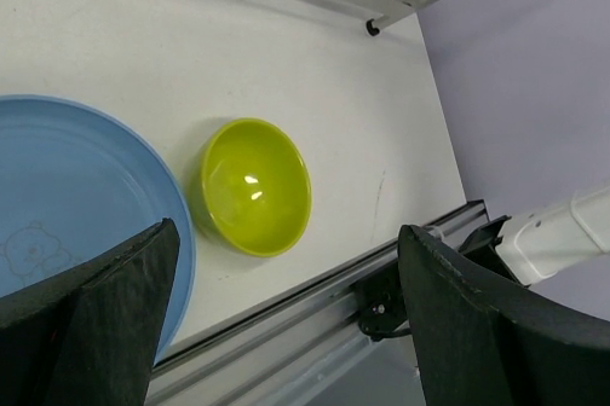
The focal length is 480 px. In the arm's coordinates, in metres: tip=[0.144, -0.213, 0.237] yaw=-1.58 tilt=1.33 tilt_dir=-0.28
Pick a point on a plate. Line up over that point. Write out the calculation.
Plate: pixel (35, 184)
Where the gripper would land: (31, 278)
Gap right in the picture ~ -0.010 m
Gap up in the picture ~ 0.059 m
Picture right, in the arm's axes = (cos(yaw), sin(yaw)) = (cos(-1.58), sin(-1.58)) = (-0.009, -1.000)
Picture up, in the arm's axes = (-sin(yaw), cos(yaw)) = (1.000, -0.009)
Move = gap right * picture right + gap up * picture up = -0.010 * (-0.009, -1.000) + 0.059 * (1.000, -0.009) = (0.059, 0.009) m
Target = tip + move = (0.144, -0.213) + (0.059, 0.009) = (0.203, -0.204) m
Distance to move = sqrt(0.059**2 + 0.009**2) = 0.060 m
Lined up to begin with (within 0.02 m)? 0.060 >= 0.02, so no
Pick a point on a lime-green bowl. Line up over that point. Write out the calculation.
Lime-green bowl: pixel (251, 190)
Where the gripper would land: (31, 278)
Gap right in the picture ~ 0.157 m
Gap up in the picture ~ 0.090 m
Picture right, in the arm's axes = (cos(yaw), sin(yaw)) = (cos(-1.58), sin(-1.58)) = (-0.009, -1.000)
Picture up, in the arm's axes = (-sin(yaw), cos(yaw)) = (1.000, -0.009)
Move = gap right * picture right + gap up * picture up = 0.157 * (-0.009, -1.000) + 0.090 * (1.000, -0.009) = (0.089, -0.158) m
Target = tip + move = (0.144, -0.213) + (0.089, -0.158) = (0.233, -0.371) m
Distance to move = sqrt(0.089**2 + (-0.158)**2) = 0.181 m
Lined up to begin with (within 0.02 m)? 0.181 >= 0.02, so no
